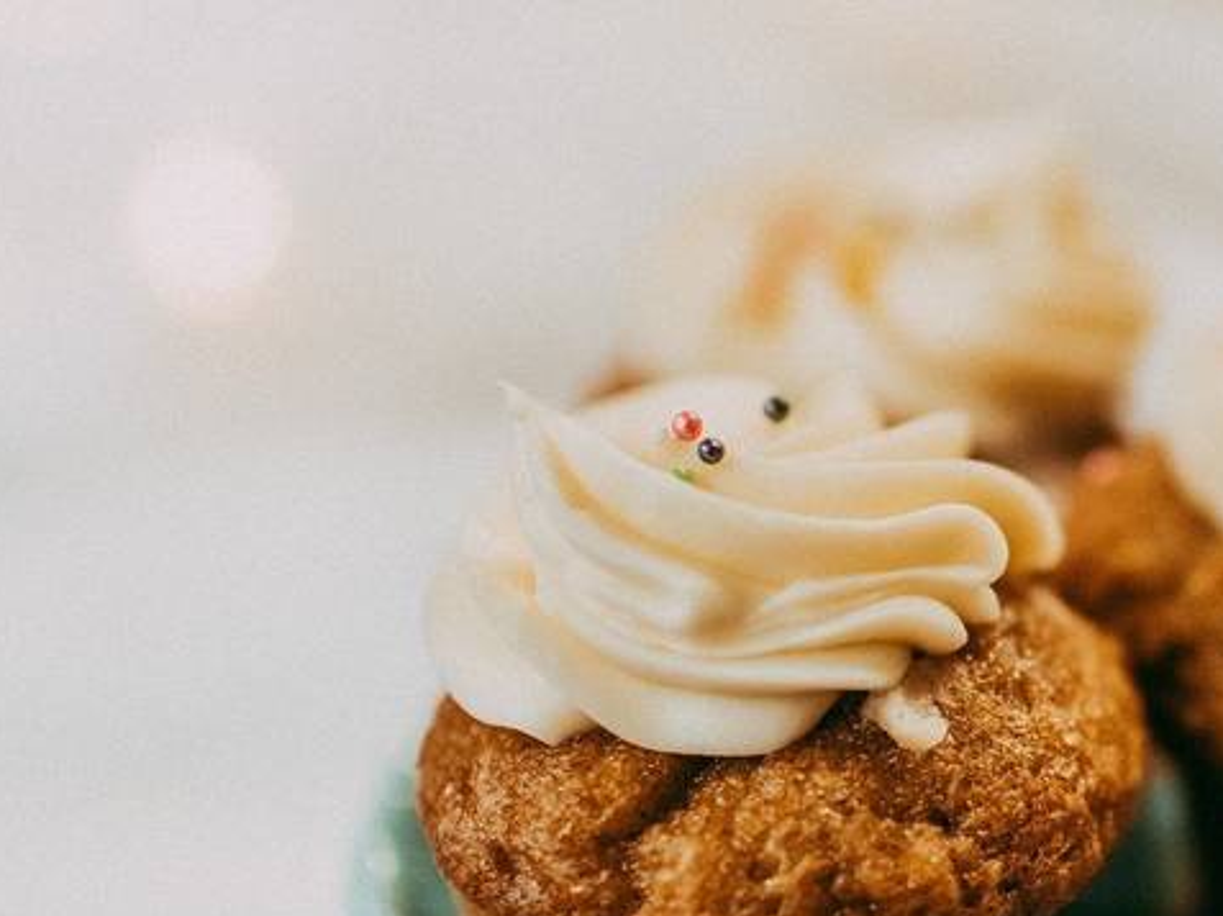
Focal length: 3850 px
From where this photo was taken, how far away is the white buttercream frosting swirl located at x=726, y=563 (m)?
about 0.330 meters
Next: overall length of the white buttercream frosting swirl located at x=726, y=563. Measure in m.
about 0.054 meters
